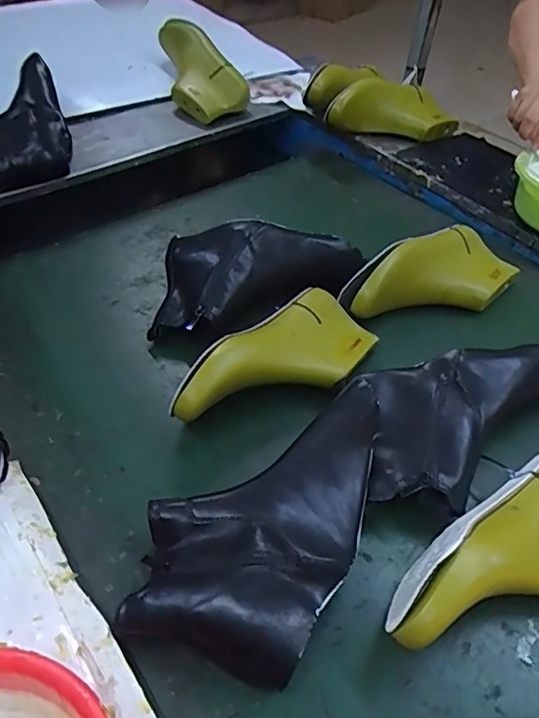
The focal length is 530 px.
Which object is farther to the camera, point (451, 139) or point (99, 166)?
point (451, 139)

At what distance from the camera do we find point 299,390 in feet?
1.890

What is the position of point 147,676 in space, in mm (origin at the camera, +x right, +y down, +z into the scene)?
(-93, 243, 406)

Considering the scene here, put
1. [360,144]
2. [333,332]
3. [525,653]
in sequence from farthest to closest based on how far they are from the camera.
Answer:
[360,144]
[333,332]
[525,653]

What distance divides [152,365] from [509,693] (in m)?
0.465

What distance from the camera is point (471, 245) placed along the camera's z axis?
0.726 meters

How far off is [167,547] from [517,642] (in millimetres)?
300

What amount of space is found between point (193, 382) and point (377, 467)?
0.638 feet

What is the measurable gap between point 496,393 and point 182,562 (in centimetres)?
34.3

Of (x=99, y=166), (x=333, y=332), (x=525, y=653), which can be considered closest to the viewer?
(x=525, y=653)

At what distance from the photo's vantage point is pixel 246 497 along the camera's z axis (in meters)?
0.464

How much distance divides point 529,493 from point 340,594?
18.6cm

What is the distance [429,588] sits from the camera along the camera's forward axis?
38.9 centimetres

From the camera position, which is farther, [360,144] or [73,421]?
[360,144]

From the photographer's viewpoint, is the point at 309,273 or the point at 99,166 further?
the point at 99,166

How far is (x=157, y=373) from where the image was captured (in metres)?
0.626

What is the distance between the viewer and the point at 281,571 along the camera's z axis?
0.410 metres

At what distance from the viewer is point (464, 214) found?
0.859 meters

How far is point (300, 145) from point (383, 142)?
176mm

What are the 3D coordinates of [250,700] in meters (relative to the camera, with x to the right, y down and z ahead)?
(-0.015, 0.259, 0.402)

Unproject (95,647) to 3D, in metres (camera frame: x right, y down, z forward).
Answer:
(-0.128, 0.213, 0.392)

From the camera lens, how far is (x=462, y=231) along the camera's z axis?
2.433 ft

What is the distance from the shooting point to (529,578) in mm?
412
